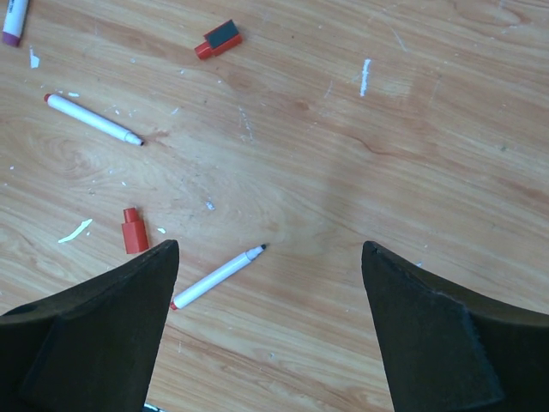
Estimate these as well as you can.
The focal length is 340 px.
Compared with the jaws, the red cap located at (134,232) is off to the left.
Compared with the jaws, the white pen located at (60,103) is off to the left.
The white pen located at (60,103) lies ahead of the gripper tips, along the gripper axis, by 14 centimetres.
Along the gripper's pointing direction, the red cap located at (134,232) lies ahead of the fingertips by 6 centimetres.
